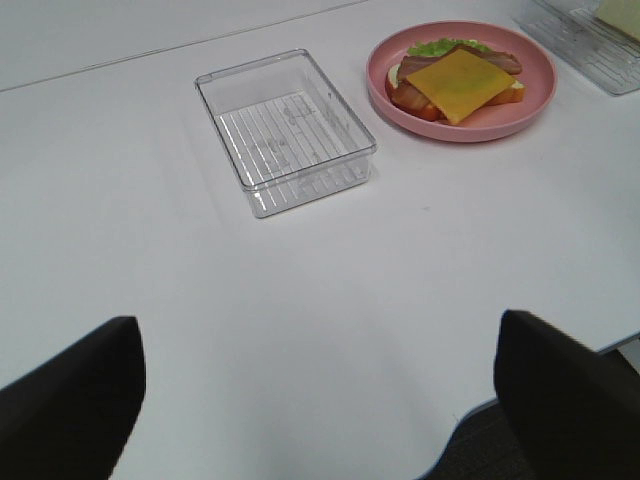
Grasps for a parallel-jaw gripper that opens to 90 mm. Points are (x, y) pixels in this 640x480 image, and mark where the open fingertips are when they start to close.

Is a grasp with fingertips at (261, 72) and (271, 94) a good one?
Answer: Yes

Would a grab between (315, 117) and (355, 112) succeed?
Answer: Yes

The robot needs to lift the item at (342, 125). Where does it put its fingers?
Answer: [[220, 168], [239, 159]]

